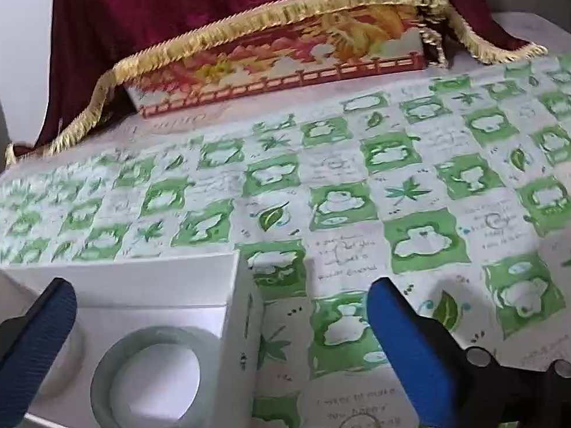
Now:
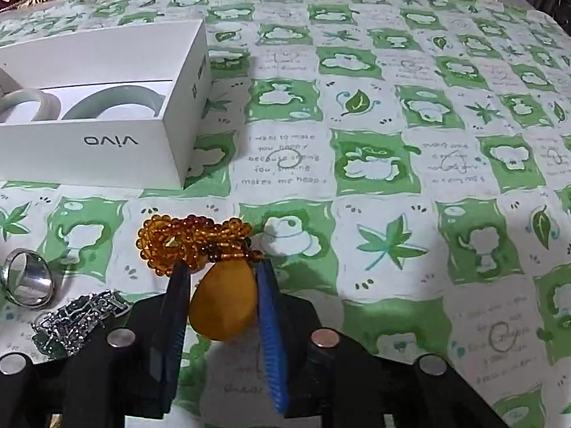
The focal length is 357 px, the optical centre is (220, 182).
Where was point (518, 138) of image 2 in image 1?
out of view
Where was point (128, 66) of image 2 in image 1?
[161, 295]
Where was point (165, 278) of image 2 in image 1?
out of view
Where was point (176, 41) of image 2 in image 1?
[211, 273]
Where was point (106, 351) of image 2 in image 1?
on the gripper
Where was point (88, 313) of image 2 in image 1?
out of view
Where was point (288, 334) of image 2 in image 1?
on the gripper
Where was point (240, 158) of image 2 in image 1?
out of view
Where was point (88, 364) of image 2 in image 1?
on the gripper
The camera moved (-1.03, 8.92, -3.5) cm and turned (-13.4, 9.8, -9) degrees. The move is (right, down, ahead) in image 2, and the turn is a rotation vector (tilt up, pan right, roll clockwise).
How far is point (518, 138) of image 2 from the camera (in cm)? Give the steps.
In image 1: out of view, so can't triangulate
Estimated depth ≈ 16.8 cm
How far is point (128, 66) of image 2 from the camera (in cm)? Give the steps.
In image 1: (161, 295)
Lens distortion: too large to triangulate
Estimated depth ≈ 22.8 cm
